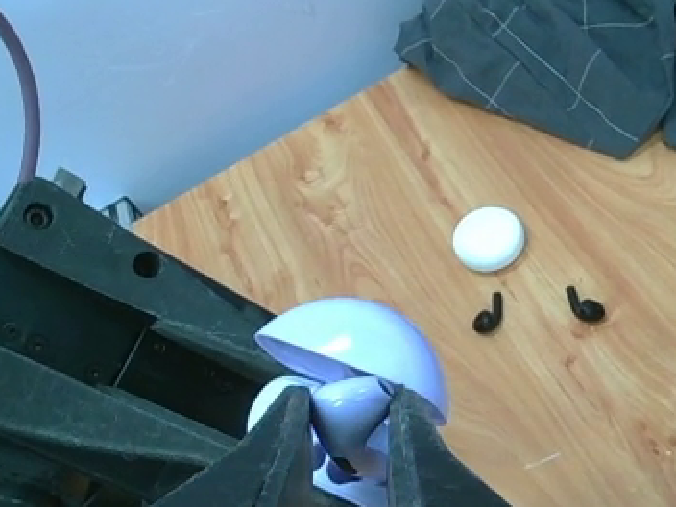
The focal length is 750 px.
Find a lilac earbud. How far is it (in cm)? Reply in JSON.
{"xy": [352, 411], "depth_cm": 13.8}
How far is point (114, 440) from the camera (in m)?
0.189
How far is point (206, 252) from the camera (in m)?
0.628
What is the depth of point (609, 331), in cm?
46.4
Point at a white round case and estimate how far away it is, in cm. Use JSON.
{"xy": [488, 239], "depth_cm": 51.2}
